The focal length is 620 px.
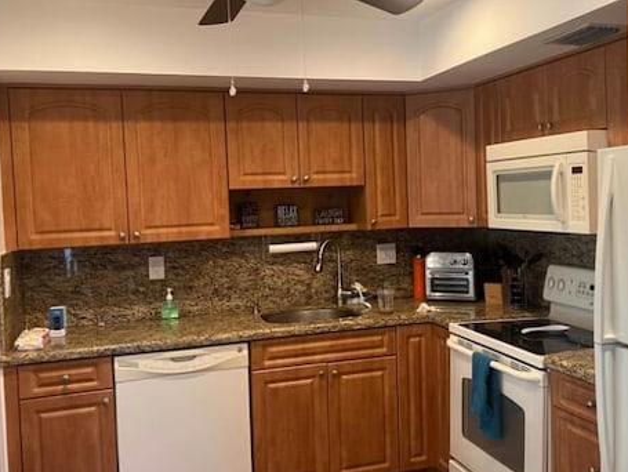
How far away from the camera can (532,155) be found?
251 cm

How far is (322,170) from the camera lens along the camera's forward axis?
3190 millimetres

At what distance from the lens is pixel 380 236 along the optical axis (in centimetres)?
356

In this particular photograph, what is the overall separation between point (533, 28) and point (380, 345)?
1585 mm

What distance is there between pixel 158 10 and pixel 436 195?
1608 millimetres

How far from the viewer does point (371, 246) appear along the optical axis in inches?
140

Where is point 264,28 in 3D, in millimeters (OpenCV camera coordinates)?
(-200, -845, 2529)

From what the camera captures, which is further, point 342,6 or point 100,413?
point 100,413

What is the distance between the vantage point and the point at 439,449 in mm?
3019

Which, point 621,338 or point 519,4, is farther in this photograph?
point 519,4

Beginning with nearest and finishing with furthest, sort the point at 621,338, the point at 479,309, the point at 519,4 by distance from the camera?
the point at 621,338
the point at 519,4
the point at 479,309

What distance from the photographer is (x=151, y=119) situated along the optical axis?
2949mm

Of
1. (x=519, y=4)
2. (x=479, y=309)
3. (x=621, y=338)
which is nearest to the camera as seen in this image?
(x=621, y=338)

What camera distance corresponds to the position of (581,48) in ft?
7.55

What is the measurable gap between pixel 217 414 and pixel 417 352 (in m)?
0.97

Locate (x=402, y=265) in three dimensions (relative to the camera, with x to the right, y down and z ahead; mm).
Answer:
(517, 173, 3605)

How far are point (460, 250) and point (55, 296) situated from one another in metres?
2.17

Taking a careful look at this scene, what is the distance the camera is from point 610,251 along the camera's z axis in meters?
1.63

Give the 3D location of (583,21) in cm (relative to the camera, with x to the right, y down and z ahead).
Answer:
(85, -68, 189)

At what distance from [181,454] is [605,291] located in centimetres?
193

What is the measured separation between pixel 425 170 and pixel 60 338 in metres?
1.93

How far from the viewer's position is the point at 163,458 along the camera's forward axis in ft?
9.03

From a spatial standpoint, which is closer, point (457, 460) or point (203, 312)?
point (457, 460)
